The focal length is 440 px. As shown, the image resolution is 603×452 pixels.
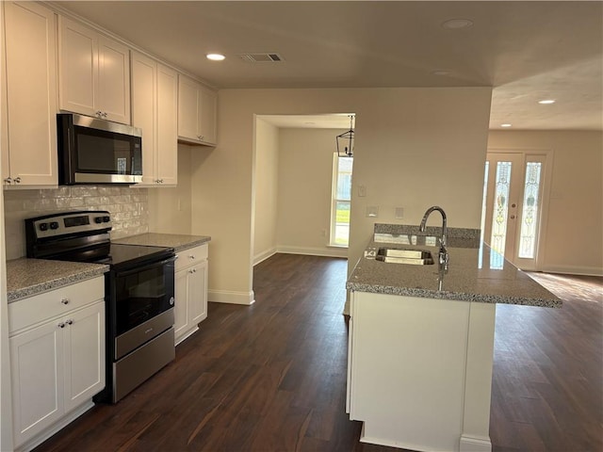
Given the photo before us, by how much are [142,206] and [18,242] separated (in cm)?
136

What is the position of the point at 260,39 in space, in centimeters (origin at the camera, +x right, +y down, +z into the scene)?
(-27, -124, 290)

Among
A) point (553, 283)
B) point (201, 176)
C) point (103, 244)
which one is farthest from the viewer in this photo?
point (553, 283)

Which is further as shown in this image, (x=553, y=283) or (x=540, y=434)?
(x=553, y=283)

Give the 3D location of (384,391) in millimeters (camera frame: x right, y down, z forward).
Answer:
(443, 878, 2326)

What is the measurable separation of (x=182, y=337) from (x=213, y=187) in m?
1.76

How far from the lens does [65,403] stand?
91.0 inches

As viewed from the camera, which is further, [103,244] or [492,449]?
[103,244]

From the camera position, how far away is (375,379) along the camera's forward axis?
7.65ft

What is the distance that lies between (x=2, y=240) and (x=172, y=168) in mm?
2055

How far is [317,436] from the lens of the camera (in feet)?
7.89

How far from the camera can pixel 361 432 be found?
2.43m

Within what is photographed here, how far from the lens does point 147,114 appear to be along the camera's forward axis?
340cm

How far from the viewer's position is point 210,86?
4.45 meters

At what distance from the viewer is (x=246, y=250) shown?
15.9 ft

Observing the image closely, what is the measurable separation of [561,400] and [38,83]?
3731 mm

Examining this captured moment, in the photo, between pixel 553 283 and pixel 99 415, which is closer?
pixel 99 415

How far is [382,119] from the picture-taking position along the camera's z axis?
436 cm

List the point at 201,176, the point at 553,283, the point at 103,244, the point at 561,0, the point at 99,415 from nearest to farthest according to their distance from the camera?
1. the point at 561,0
2. the point at 99,415
3. the point at 103,244
4. the point at 201,176
5. the point at 553,283

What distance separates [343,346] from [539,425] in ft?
5.05

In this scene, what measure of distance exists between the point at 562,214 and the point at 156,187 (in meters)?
6.43

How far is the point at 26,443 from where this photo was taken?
2.18 meters

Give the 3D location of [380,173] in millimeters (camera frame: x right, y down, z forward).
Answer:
(794, -528, 4418)
